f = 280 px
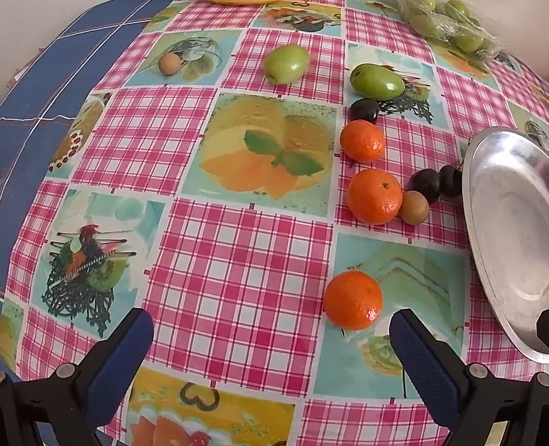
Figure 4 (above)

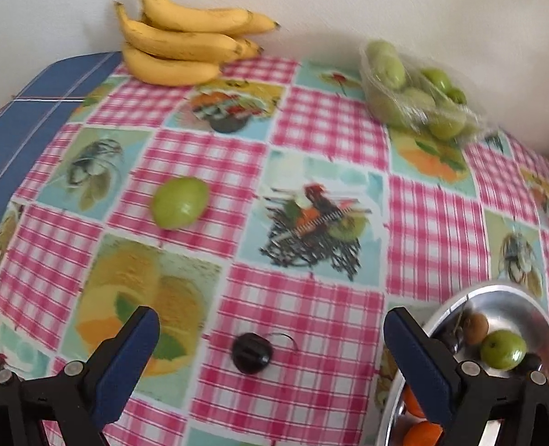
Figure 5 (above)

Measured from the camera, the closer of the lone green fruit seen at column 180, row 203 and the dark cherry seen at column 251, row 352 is the dark cherry.
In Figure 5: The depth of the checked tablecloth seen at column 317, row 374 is 17.4 cm.
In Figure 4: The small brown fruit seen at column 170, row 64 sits 25.2 cm from the camera.
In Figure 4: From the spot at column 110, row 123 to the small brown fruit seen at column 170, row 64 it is 8.9 cm.
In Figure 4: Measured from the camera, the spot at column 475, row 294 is 17.9 cm away.
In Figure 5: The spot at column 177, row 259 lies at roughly 21.1 cm from the camera.
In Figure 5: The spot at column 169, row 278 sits 20.3 cm from the camera.
